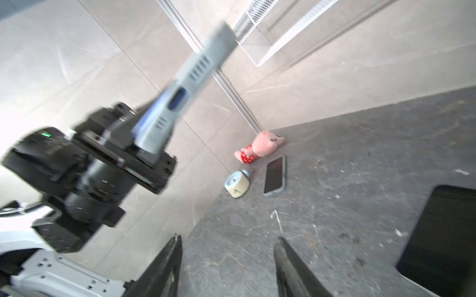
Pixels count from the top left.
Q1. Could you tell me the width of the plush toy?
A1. roughly 3.0 inches

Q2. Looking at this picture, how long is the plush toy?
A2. roughly 7.1 inches

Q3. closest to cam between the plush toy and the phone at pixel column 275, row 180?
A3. the phone

